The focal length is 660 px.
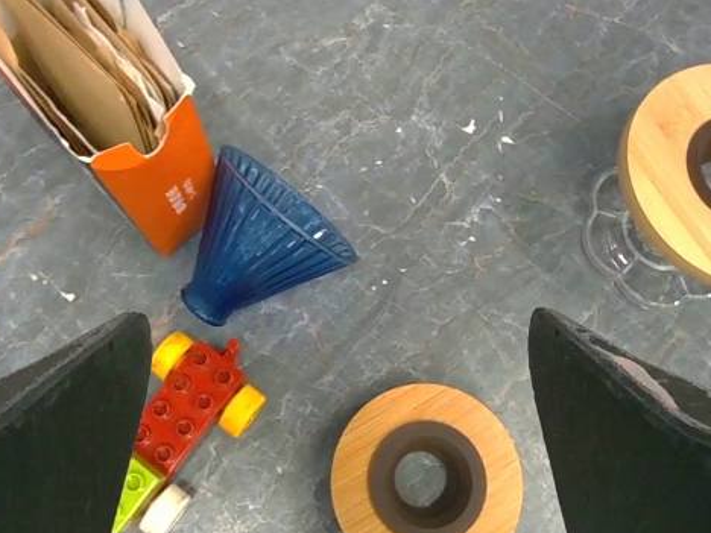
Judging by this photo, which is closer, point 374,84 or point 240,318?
point 240,318

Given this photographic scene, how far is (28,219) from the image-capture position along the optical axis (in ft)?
1.28

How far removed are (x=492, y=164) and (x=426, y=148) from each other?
4.4 centimetres

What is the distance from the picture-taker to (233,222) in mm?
329

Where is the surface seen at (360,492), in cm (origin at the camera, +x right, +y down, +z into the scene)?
(0.2, 11.5, 33.9)

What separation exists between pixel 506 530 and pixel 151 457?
7.26 inches

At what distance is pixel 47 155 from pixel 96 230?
0.06m

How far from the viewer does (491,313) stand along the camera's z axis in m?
0.39

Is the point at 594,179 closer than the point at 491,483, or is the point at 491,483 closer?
the point at 491,483

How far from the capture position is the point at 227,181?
0.32 m

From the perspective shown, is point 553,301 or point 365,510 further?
point 553,301

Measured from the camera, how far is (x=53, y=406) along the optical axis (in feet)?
0.33

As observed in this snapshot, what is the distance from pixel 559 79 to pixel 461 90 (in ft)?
0.22

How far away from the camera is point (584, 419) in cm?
11.5

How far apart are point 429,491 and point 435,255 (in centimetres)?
13.5

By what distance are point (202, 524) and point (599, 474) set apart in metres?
0.29

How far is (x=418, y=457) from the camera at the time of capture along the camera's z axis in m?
0.37

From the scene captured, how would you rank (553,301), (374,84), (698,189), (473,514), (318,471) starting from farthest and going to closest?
1. (374,84)
2. (553,301)
3. (318,471)
4. (473,514)
5. (698,189)

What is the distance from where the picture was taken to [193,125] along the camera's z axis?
292 millimetres

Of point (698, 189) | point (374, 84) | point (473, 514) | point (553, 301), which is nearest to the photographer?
point (698, 189)

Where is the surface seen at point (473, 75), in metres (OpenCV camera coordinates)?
(0.078, -0.128, 0.435)

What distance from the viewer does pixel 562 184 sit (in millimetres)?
418

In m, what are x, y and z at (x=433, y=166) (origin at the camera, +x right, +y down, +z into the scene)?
(0.049, -0.064, 0.416)
